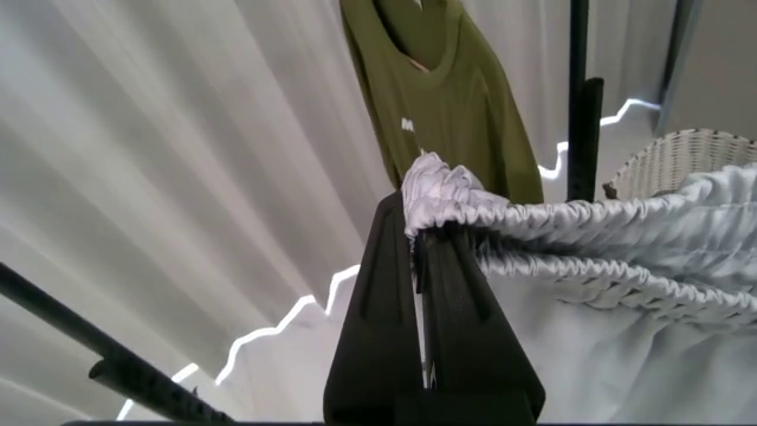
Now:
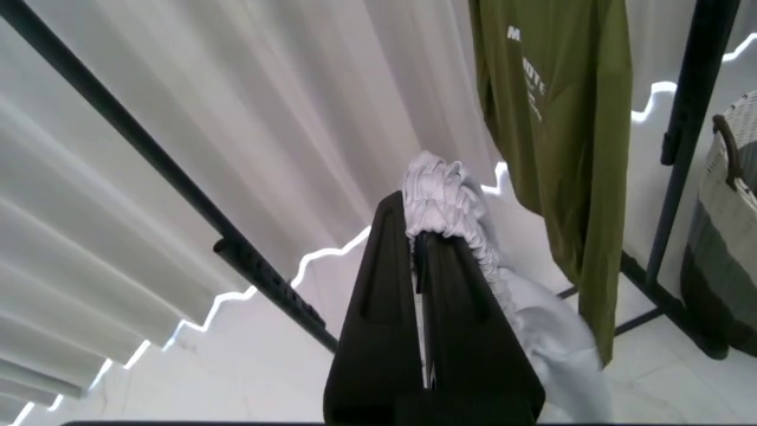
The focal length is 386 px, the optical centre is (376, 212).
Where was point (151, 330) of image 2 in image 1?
out of view
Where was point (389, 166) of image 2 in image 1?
[319, 237]
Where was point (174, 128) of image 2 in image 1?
[73, 217]
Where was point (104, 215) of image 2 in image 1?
out of view
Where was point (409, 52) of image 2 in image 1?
[329, 127]
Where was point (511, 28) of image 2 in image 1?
[404, 120]
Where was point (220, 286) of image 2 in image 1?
hidden
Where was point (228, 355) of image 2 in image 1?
out of view
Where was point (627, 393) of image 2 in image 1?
out of view
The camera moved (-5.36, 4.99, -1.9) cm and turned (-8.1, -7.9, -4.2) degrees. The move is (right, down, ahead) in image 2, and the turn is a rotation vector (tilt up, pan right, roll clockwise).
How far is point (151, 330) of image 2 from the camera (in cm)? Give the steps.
In image 1: out of view, so can't triangulate
Depth by eye ≈ 138.8 cm
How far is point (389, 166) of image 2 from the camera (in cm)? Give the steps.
In image 1: (319, 237)
Lens distortion: small
With the camera's turn undone = (319, 237) rotated by (8.1, 7.9, 4.2) degrees = (373, 180)
Parallax in x = 373 - 389 = -16 px
Pixels from centre = 373 - 376 = -3 px
Depth = (focal length × move right - pixels from centre × move ahead) / parallax = (386 × (-5.36) - (-3) × (-1.9)) / (-16) = (-2068.96 - 5.7) / (-16) = -2074.66 / (-16) = 129.7 cm
